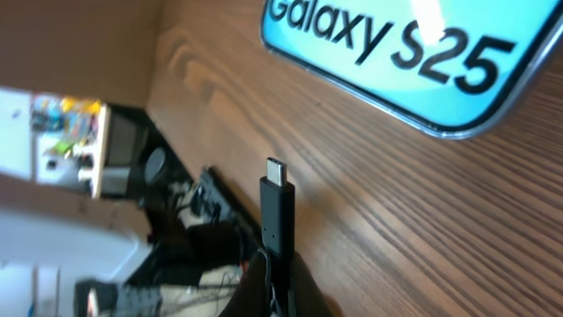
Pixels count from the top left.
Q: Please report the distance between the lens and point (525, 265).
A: 18.6 cm.
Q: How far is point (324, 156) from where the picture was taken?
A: 31.1 cm.
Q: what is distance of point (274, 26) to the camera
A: 8.2 cm.
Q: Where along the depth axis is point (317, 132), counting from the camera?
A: 31.9 cm.
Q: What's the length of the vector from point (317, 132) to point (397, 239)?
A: 13.4 cm.
